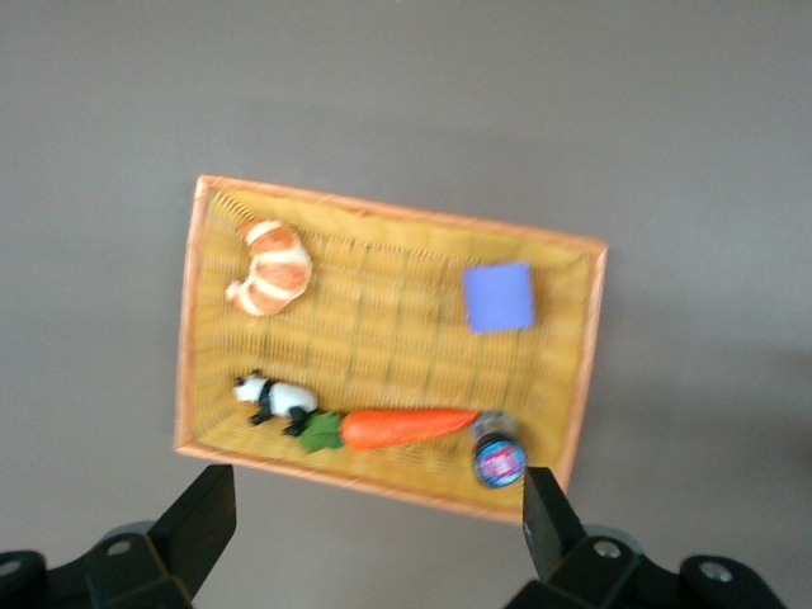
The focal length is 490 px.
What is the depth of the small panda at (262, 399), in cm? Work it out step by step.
Physical size ~ 8.7 cm
Edge pixels: (234, 389), (307, 417)
Apparent size = sqrt((307 - 234)**2 + (417 - 389)**2) = 78 px
Depth = focal length * physical size / apparent size = 490 * 8.7 / 78 = 54.7 cm
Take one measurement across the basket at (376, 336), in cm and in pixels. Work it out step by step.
Physical size ~ 39.8 cm
Edge pixels: (182, 317), (587, 386)
Apparent size = sqrt((587 - 182)**2 + (386 - 317)**2) = 411 px
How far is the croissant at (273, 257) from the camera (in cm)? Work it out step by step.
Physical size ~ 9.7 cm
Edge pixels: (262, 315), (280, 222)
Apparent size = sqrt((280 - 262)**2 + (315 - 222)**2) = 95 px
Depth = focal length * physical size / apparent size = 490 * 9.7 / 95 = 50.0 cm
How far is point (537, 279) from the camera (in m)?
0.507
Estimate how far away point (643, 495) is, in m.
0.538
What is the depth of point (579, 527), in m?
0.117
